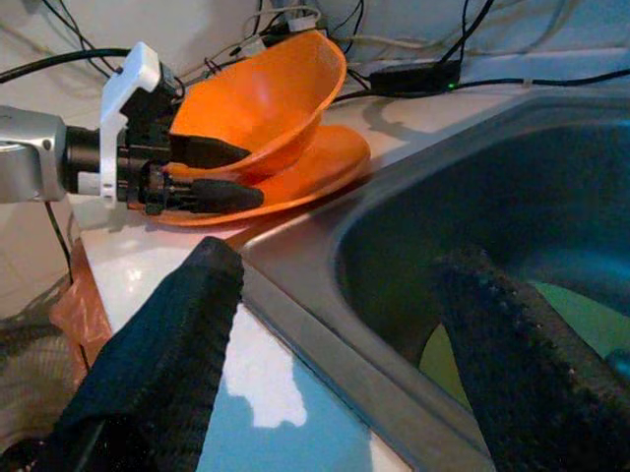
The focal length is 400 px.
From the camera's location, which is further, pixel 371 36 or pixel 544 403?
pixel 371 36

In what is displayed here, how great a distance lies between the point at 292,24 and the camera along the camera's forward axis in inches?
29.18

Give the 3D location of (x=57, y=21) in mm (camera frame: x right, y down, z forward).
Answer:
(-462, -366, 694)

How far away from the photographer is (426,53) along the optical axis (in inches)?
23.88

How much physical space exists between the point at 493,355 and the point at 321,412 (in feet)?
0.35

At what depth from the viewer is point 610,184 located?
38.5 centimetres

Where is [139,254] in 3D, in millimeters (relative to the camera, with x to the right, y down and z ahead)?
(-145, 21, 318)

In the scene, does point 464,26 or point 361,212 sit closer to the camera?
point 361,212

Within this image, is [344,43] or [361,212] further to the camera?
[344,43]

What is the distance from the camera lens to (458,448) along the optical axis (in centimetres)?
13.7

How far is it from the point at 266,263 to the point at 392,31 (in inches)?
21.22

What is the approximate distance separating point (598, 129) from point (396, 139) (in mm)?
191

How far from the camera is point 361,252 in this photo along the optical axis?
0.31 meters

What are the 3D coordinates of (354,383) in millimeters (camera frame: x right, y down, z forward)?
(16, 67, 170)

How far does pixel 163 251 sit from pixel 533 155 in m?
0.36

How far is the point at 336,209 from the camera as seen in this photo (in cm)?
31.9

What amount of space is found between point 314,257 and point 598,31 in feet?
1.40

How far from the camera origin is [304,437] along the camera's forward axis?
0.507ft

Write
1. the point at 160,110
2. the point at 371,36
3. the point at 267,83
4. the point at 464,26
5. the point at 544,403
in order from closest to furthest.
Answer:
1. the point at 544,403
2. the point at 160,110
3. the point at 267,83
4. the point at 464,26
5. the point at 371,36

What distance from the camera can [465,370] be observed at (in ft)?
0.28

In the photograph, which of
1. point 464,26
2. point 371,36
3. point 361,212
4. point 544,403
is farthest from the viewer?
point 371,36

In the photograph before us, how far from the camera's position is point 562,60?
470 mm

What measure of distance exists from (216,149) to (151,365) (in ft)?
1.01
